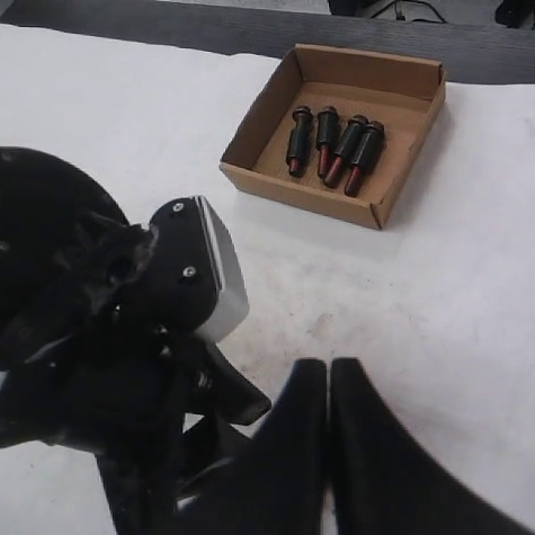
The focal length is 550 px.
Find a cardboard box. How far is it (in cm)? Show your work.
Location: (415, 80)
Endpoints: (254, 102), (421, 150)
Size in pixels = √((421 - 254)² + (150 - 102)²) = 174 px
Actual size ≈ 16.4 cm
Distance = focal length × actual size / size in pixels = 550 × 16.4 / 174 = 51.8 cm
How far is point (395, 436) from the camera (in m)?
0.085
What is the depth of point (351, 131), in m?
0.494
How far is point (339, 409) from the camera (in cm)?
9.4
